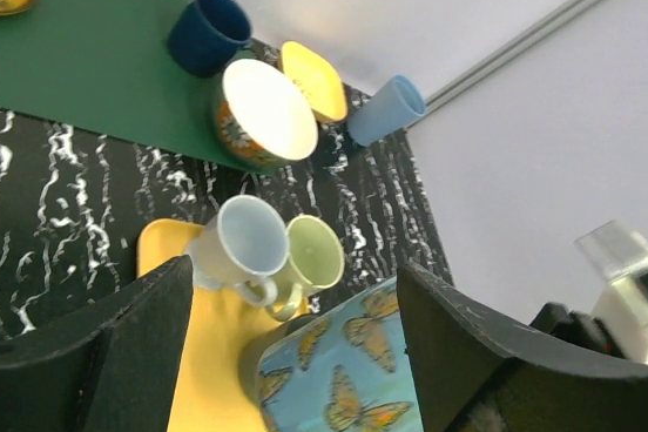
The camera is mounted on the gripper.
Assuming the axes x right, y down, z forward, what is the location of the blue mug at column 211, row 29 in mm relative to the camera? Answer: [-115, -230, 572]
